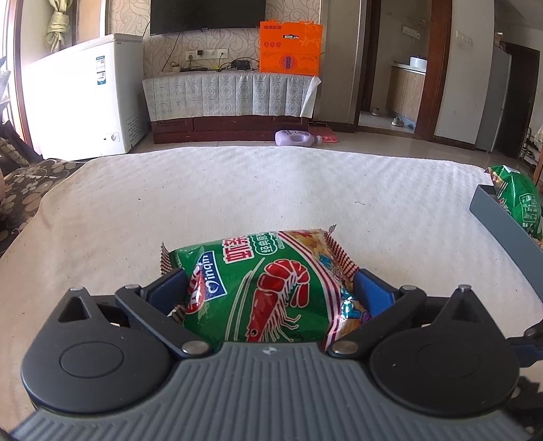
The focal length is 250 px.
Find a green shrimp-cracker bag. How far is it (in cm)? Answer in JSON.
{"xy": [268, 288], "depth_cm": 11.7}
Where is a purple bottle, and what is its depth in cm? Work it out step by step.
Position in the image: (297, 138)
Edges: (274, 137), (321, 139)
Apparent size = √((321 − 274)² + (139 − 137)²) = 47 px
Actual size ≈ 33.5 cm
Depth = focal length × actual size / apparent size = 250 × 33.5 / 47 = 178.2 cm
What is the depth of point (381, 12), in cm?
246.1
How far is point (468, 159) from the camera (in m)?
2.05
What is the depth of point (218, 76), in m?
1.49
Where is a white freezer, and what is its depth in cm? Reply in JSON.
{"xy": [88, 95], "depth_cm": 124.6}
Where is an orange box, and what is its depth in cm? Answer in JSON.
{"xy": [290, 48], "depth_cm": 140.8}
